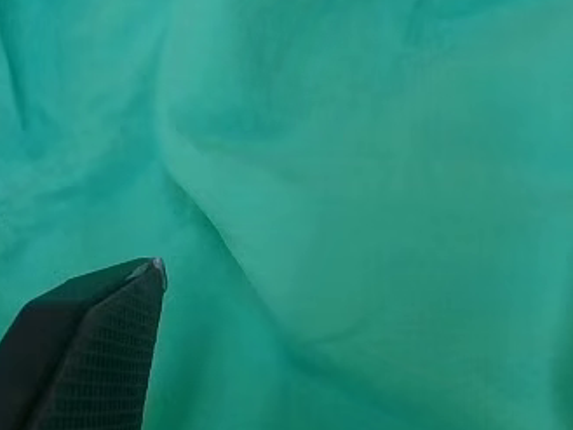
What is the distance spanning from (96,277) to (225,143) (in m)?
0.07

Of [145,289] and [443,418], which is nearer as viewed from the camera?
[145,289]

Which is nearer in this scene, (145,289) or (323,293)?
(145,289)

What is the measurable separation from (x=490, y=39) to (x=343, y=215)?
0.06 meters

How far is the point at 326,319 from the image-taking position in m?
0.14

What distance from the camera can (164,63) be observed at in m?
0.17

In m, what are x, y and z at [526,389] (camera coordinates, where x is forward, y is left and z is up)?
(0.128, -0.046, -0.034)

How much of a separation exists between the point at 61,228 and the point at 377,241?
73mm

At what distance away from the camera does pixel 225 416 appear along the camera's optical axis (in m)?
0.14

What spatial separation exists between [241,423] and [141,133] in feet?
0.25

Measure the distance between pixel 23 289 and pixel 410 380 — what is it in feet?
0.28

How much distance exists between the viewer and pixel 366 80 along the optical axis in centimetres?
17.2

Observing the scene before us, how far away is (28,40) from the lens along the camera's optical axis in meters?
0.19

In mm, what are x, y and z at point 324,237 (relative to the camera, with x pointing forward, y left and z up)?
(148, -8, -5)

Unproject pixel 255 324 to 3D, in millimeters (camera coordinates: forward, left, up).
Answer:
(146, 6, -23)

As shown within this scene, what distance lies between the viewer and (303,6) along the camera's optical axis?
0.18 metres

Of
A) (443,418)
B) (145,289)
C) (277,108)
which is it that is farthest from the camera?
(277,108)

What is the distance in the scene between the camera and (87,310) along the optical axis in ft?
0.26

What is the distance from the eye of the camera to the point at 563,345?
13.4cm

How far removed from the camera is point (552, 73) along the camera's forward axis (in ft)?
0.53

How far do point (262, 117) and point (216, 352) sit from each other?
0.06m

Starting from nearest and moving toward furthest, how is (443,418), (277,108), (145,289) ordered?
(145,289) → (443,418) → (277,108)

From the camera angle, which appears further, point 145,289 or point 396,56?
point 396,56
